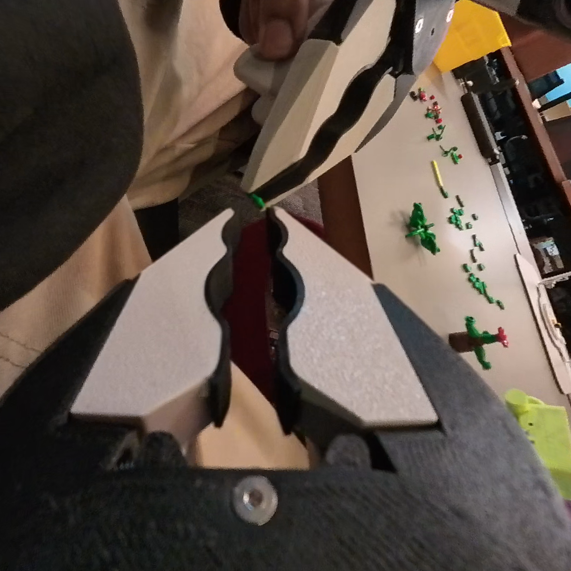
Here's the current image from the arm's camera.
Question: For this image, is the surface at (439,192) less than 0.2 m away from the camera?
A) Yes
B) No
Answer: B) No

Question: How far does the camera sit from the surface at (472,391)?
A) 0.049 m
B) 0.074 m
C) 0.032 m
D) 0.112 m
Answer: B) 0.074 m

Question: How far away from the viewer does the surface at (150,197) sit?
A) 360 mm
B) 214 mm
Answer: B) 214 mm

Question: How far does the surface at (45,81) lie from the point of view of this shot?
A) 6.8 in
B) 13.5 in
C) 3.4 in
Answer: C) 3.4 in

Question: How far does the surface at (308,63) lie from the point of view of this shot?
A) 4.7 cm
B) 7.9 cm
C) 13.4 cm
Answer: C) 13.4 cm

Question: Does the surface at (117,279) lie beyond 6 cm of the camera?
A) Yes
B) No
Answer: A) Yes

